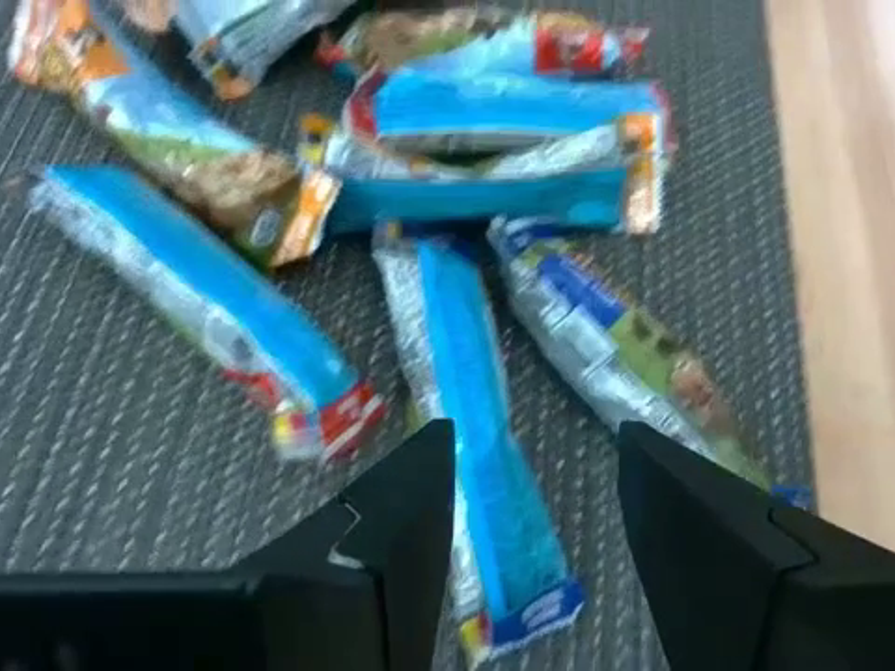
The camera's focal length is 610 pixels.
How far ahead, along the approach direction, is the blue bar seen at column 476, row 403 from the gripper fingers in mm? Roughly is fine. I'd say 64 mm.
Right or left: which way to slide the gripper toward the blue bar seen at column 476, row 403? I'm going with left.
